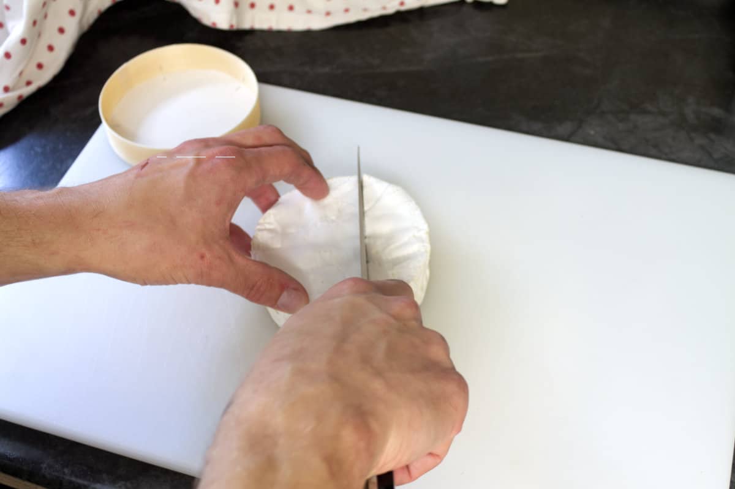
how long is the thing, the yellow plastic container
Roughly is fine.
11 centimetres

Give the depth of the yellow plastic container relative to the camera. Roughly is fine.
61 centimetres

